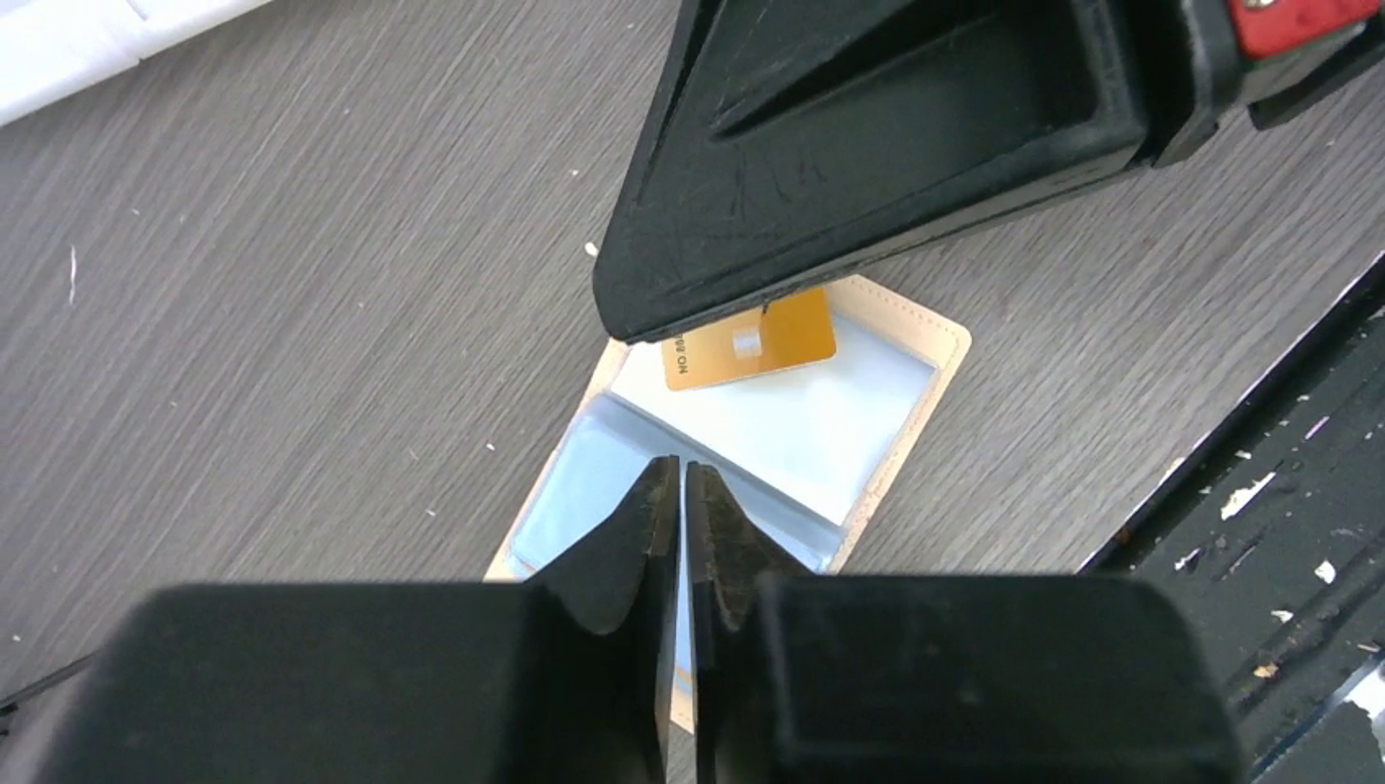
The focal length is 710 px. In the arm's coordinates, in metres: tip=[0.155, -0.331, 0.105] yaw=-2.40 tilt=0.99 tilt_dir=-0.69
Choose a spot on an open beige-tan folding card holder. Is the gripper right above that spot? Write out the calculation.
Open beige-tan folding card holder: pixel (801, 428)
Spot straight below the gripper: (738, 474)
Error right in the picture ≈ 0.022 m
Error up in the picture ≈ 0.015 m
Picture right, in the arm's axes = (cos(yaw), sin(yaw)) = (cos(-2.40), sin(-2.40)) = (-0.737, -0.675)
Picture up, in the arm's axes = (-sin(yaw), cos(yaw)) = (0.675, -0.737)
Move = error right × picture right + error up × picture up = 0.022 × (-0.737, -0.675) + 0.015 × (0.675, -0.737) = (-0.006, -0.026) m
New position = tip + move = (0.155, -0.331) + (-0.006, -0.026) = (0.149, -0.357) m
Length of the move = √((-0.006)² + (-0.026)²) = 0.027 m
Lined up (within 0.02 m)? 0.027 ≥ 0.02, so no
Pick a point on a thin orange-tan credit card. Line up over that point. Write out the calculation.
Thin orange-tan credit card: pixel (750, 342)
Spot straight below the gripper: (738, 474)
Error right in the picture ≈ 0.007 m
Error up in the picture ≈ 0.042 m
Picture right, in the arm's axes = (cos(yaw), sin(yaw)) = (cos(-2.40), sin(-2.40)) = (-0.737, -0.675)
Picture up, in the arm's axes = (-sin(yaw), cos(yaw)) = (0.675, -0.737)
Move = error right × picture right + error up × picture up = 0.007 × (-0.737, -0.675) + 0.042 × (0.675, -0.737) = (0.023, -0.036) m
New position = tip + move = (0.155, -0.331) + (0.023, -0.036) = (0.178, -0.367) m
Length of the move = √(0.023² + (-0.036)²) = 0.043 m
Lined up already (within 0.02 m)? 0.043 ≥ 0.02, so no
